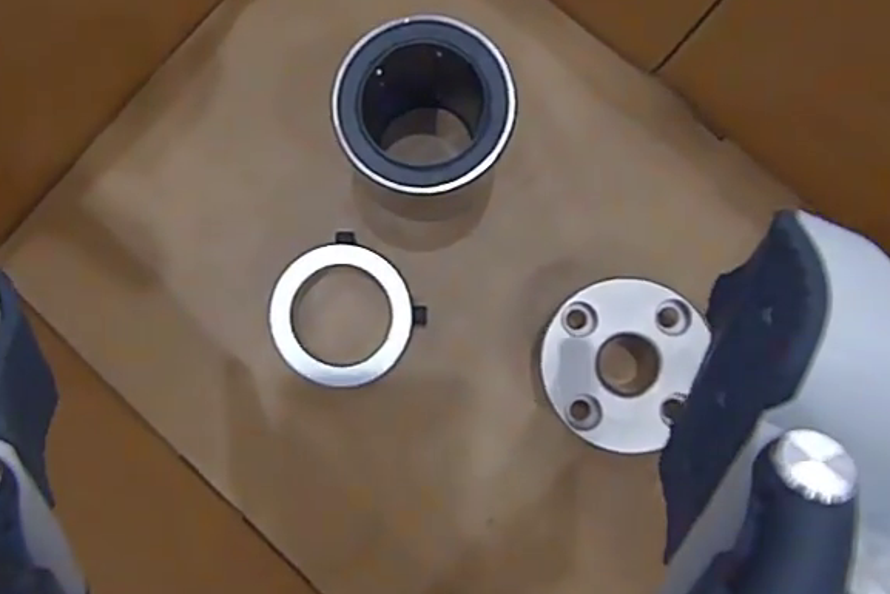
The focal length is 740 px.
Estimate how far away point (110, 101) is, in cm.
27.1
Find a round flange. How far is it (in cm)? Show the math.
Location: (643, 329)
Opposite edges: (582, 436), (652, 283)
Apparent size = √((652 - 582)² + (436 - 283)²) = 168 px
Actual size ≈ 5.4 cm
Depth = focal length · actual size / apparent size = 740 · 5.4 / 168 = 23.8 cm
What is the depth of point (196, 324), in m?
0.271
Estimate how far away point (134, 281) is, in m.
0.274
